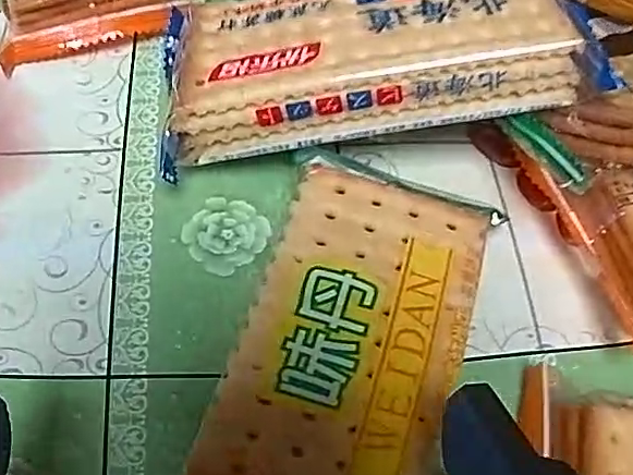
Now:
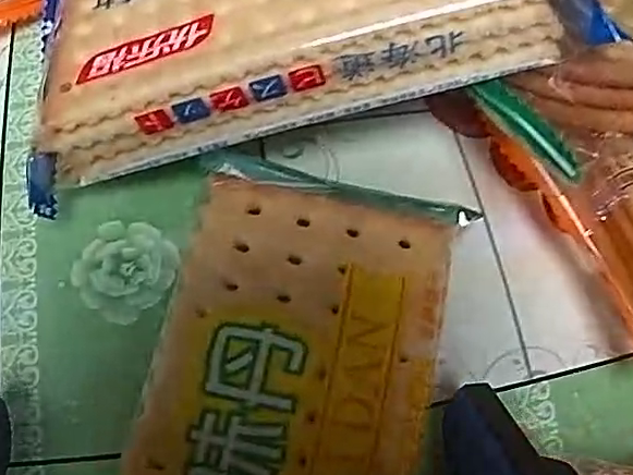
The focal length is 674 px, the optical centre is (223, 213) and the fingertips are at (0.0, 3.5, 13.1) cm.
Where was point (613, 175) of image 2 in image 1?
[613, 197]
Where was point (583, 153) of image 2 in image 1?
[588, 168]
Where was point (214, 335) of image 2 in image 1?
[307, 274]
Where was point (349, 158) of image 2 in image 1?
[408, 167]
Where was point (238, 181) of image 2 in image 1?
[328, 169]
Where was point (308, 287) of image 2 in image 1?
[379, 249]
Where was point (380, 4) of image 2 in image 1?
[448, 46]
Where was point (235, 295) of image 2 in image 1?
[323, 249]
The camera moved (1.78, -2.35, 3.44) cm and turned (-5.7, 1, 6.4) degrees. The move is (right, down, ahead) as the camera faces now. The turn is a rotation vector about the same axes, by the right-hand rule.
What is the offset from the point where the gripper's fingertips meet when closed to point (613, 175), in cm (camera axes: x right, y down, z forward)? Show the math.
Match in image 1: (613, 197)
Lens distortion: significant, but it mostly cancels in the depth
Corrected for the turn = (613, 197) rotated by (5.7, -1, -6.4) degrees = (594, 87)
Disparity in y = 87 - 175 = -88 px
Pixels from centre = 87 - 213 = -126 px
Depth = (focal length * move down - pixels from centre * move ahead) / disparity = (674 * (-2.35) - (-126) * 3.44) / (-88) = (-1583.9 - (-433.44)) / (-88) = -1150.46 / (-88) = 13.1 cm
Right of the camera: about 8.6 cm
Down from the camera: about -0.8 cm
From the fingertips = (right, down, depth) - fingertips = (8.6, -0.8, 13.1) - (0.0, 3.5, 13.1) = (8.6, -4.3, 0.0) cm
Is that point where the fingertips would close? no
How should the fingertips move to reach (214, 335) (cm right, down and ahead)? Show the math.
Match in image 1: (307, 274)
Lens distortion: small
Corrected for the turn = (307, 274) rotated by (5.7, -1, -6.4) degrees = (297, 198)
Disparity in y = 198 - 335 = -137 px
Pixels from centre = 198 - 213 = -15 px
Depth = (focal length * move down - pixels from centre * move ahead) / disparity = (674 * (-2.35) - (-15) * 3.44) / (-137) = (-1583.9 - (-51.6)) / (-137) = -1532.3 / (-137) = 11.2 cm
Right of the camera = (x - centre x) * depth / focal length = (214 - 223) * 11.2 / 674 = -0.1 cm
Down from the camera = (y - centre y) * depth / focal length = (335 - 213) * 11.2 / 674 = 2.0 cm
From the fingertips = (right, down, depth) - fingertips = (-0.1, 2.0, 11.2) - (0.0, 3.5, 13.1) = (-0.1, -1.5, -1.9) cm
Is that point where the fingertips would close? no
